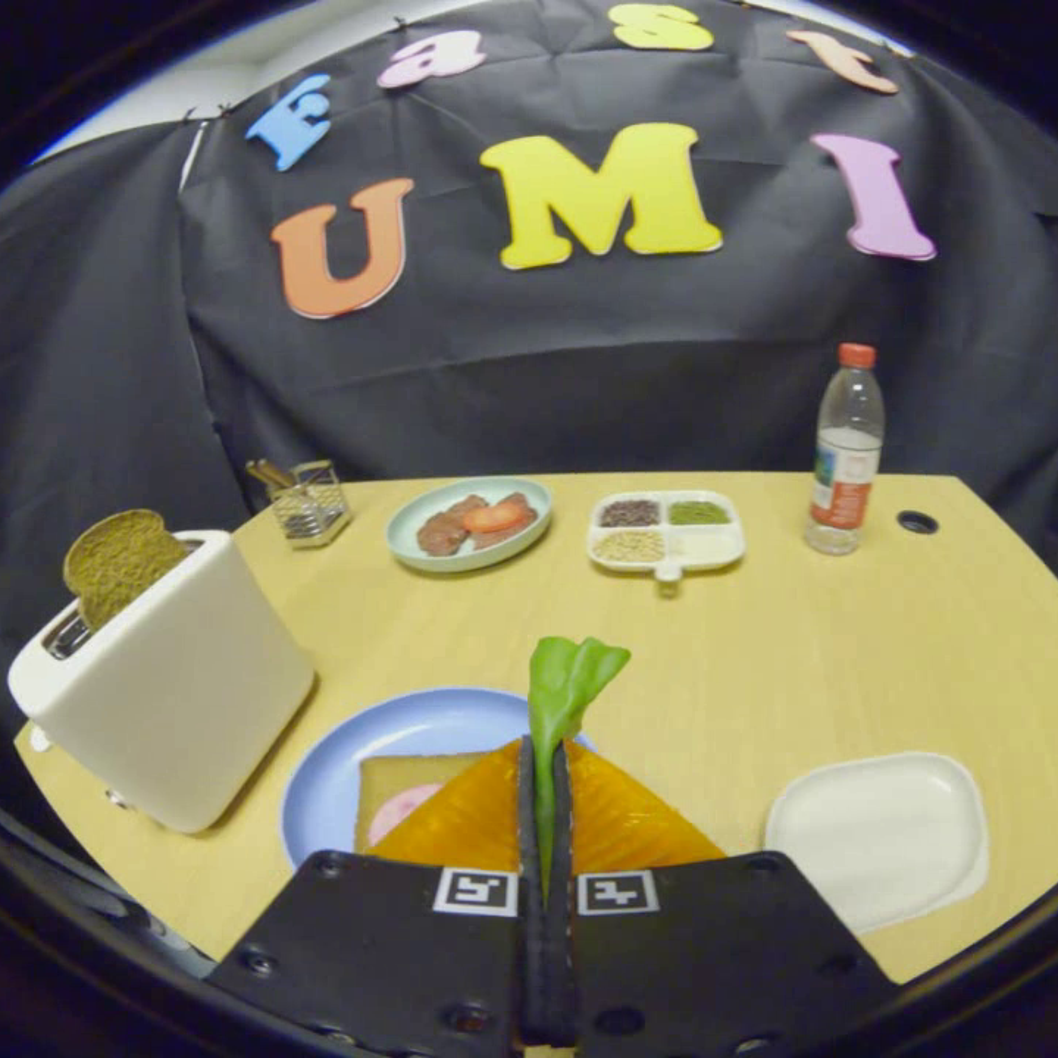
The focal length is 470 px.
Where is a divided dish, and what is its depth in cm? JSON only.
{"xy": [666, 532], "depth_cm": 49.1}
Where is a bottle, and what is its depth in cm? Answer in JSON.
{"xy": [847, 456], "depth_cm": 37.6}
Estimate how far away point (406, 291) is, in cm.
69.0
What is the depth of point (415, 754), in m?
0.261
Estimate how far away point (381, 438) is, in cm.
83.3
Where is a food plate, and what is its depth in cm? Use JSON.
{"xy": [470, 520], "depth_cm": 55.4}
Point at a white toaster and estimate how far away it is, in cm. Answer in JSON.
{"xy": [177, 689], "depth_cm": 19.8}
